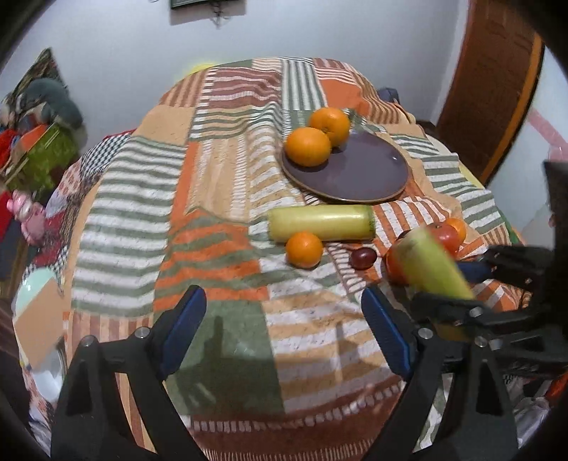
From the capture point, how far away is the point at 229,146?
35.0 cm

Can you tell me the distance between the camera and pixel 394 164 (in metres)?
0.30

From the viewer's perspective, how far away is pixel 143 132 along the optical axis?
12.00 inches

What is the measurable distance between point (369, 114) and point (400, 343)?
537 millimetres

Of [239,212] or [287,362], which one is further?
[239,212]

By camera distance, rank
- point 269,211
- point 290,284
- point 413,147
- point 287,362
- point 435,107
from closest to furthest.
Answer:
point 287,362 → point 290,284 → point 269,211 → point 413,147 → point 435,107

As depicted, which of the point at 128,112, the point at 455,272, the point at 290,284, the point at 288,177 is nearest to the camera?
the point at 455,272

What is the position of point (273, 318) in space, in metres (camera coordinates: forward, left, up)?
(0.168, 0.009, -0.074)

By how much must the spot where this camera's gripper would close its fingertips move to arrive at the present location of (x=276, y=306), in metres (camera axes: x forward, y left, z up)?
(0.047, 0.007, -0.031)

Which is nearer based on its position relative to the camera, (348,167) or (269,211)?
(269,211)

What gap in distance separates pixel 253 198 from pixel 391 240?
17.4 centimetres

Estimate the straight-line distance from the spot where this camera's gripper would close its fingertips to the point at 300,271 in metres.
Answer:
0.07

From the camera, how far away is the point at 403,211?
238 mm

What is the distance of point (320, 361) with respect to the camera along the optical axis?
14.3 centimetres

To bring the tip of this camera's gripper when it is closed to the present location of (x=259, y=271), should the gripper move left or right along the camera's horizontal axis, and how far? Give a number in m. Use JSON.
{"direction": "left", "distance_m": 0.022}

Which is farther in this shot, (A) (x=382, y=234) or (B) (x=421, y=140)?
(B) (x=421, y=140)

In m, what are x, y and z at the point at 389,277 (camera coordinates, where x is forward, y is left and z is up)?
(0.190, -0.102, -0.047)

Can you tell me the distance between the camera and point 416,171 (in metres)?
0.30

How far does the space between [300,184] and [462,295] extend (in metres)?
0.21

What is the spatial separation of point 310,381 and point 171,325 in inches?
4.42

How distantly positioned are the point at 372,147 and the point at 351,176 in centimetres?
8.9

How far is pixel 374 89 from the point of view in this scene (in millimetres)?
606

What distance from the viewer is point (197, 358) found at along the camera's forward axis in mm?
143

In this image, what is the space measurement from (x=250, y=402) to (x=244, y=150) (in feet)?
1.11

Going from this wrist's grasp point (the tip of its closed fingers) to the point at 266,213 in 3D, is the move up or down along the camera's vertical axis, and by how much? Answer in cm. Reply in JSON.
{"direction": "up", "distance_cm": 5.3}

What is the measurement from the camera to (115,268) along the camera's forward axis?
192 mm

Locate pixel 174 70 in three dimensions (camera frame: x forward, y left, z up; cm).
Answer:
(88.7, 63.7, 91.4)
